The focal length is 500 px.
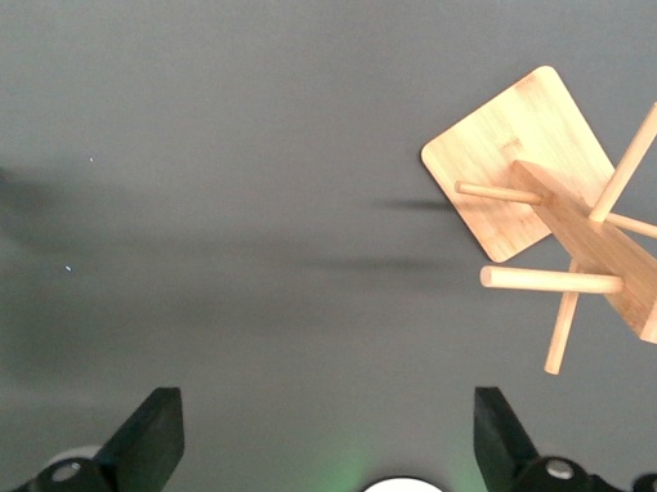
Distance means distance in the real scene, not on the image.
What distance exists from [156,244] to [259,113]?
210 mm

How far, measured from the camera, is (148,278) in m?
0.643

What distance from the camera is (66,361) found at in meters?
0.703

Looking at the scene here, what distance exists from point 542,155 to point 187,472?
641mm

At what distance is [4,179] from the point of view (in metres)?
0.629

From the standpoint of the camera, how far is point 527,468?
0.110 meters

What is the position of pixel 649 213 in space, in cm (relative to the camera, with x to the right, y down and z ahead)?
(35.2, -3.6, 52.5)

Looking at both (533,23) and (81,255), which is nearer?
(533,23)

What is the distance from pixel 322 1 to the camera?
1.666 ft

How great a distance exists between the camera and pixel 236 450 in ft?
2.329

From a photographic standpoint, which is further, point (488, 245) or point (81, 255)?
point (81, 255)

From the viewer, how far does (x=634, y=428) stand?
610 mm

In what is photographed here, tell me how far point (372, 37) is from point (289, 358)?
40.0 cm

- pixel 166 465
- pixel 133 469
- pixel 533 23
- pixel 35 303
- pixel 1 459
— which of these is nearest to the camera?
pixel 133 469

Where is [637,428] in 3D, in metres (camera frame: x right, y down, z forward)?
(0.386, 0.228, 0.609)

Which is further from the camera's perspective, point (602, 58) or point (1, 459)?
point (1, 459)

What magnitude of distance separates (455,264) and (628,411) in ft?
0.954

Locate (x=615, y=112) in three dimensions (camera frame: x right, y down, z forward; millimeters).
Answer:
(299, -139, 498)

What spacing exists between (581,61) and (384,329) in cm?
37.0

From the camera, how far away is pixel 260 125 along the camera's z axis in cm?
55.9

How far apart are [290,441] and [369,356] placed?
174 mm

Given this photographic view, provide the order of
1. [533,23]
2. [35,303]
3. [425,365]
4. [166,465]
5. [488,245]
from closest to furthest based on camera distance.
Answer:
[166,465], [533,23], [488,245], [425,365], [35,303]

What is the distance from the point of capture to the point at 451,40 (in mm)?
500
